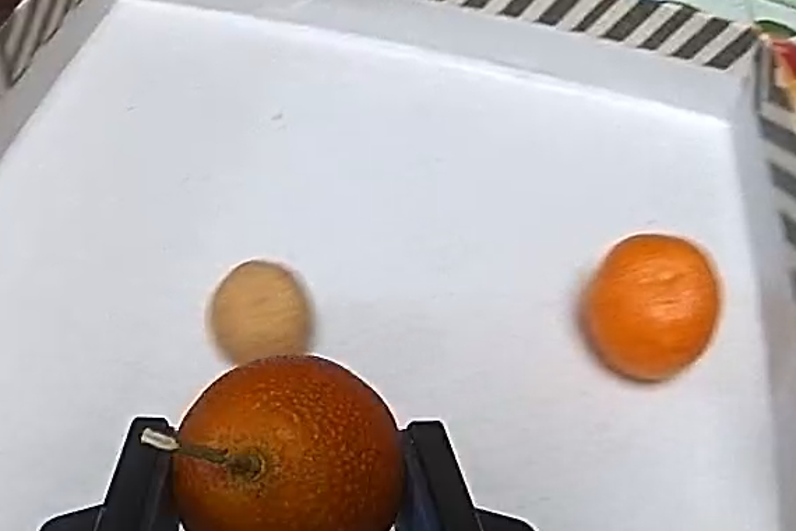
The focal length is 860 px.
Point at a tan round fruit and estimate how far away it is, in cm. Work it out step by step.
Location: (259, 310)
Edges: (208, 318), (309, 301)
Size in pixels = sqrt((309 - 208)**2 + (318 - 301)**2) = 102 px
True size ~ 2.2 cm
Depth = focal length * true size / size in pixels = 860 * 2.2 / 102 = 18.5 cm
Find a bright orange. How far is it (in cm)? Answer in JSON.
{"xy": [654, 292], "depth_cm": 18.1}
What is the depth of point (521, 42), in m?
0.267
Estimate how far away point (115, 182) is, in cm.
23.6
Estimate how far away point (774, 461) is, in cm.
17.9
